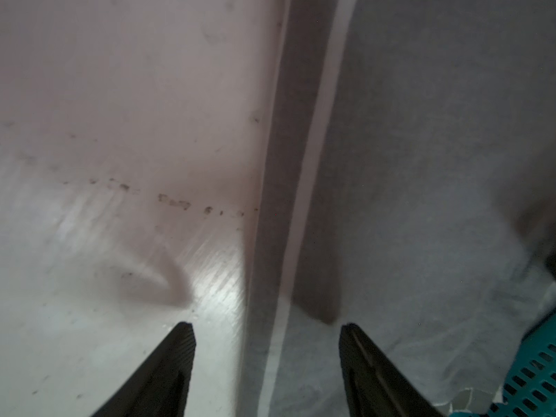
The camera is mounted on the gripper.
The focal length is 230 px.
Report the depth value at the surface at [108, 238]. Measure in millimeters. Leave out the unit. 84
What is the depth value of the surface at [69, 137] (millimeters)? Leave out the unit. 70
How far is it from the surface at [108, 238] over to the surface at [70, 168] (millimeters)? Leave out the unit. 26
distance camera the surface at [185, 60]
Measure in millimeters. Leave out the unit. 74
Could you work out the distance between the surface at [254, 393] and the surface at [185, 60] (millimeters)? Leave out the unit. 153
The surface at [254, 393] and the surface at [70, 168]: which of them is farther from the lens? surface at [254, 393]
